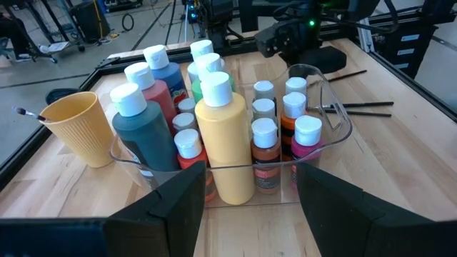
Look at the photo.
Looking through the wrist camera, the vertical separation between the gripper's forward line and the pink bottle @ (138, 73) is 2.8 centimeters up.
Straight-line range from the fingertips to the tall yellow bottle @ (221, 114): 10.4 centimeters.
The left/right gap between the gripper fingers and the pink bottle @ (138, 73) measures 10.9 centimeters left.
